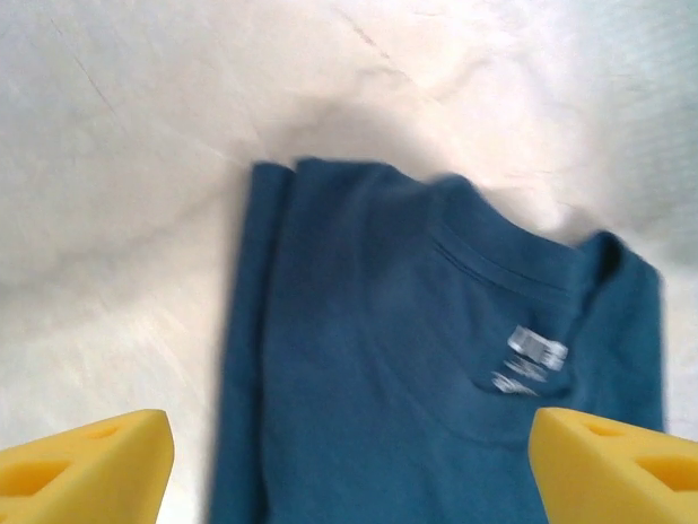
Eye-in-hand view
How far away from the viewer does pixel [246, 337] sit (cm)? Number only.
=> 14.6
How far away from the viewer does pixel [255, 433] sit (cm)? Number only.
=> 14.4
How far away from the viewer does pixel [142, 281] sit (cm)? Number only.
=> 13.1
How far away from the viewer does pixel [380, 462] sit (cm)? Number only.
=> 16.3
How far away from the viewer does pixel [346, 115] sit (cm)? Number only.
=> 16.7
